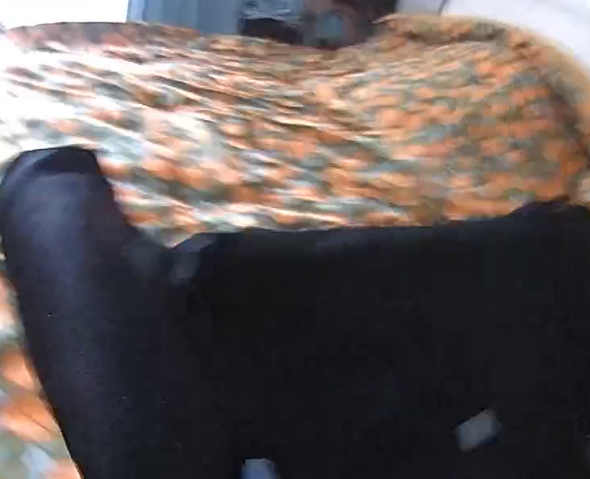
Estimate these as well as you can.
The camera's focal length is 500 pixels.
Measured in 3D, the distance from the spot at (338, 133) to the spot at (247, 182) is 33.5 cm.
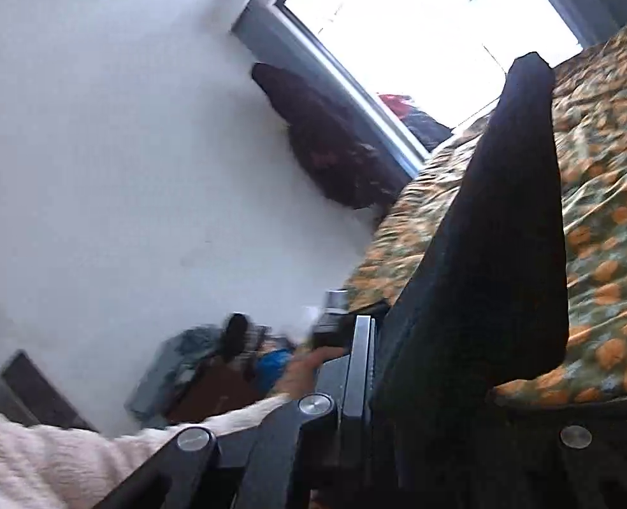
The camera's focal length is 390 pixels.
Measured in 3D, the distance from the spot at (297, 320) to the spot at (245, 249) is 57.3 cm.
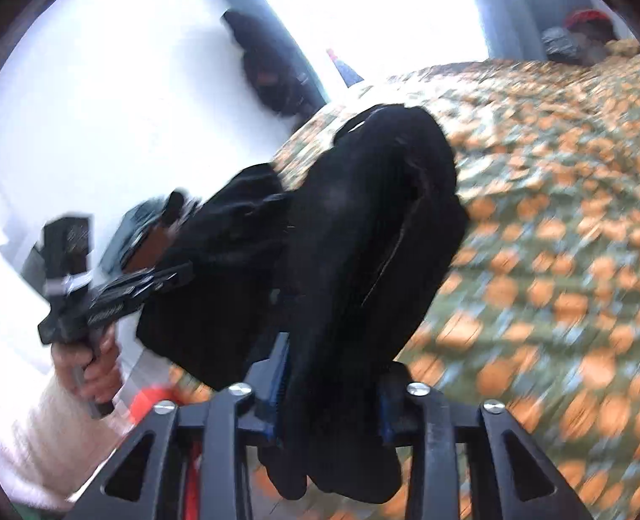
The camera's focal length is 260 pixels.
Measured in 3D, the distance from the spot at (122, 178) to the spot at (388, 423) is 213.0 cm.
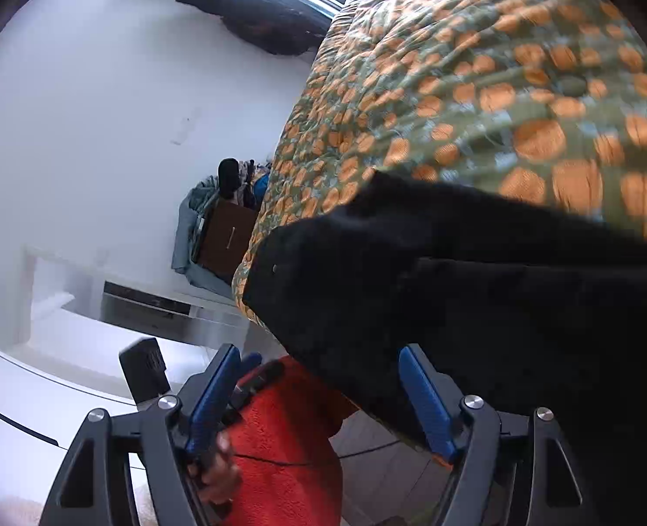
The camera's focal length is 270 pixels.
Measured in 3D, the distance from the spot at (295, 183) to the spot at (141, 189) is 156.7 cm.
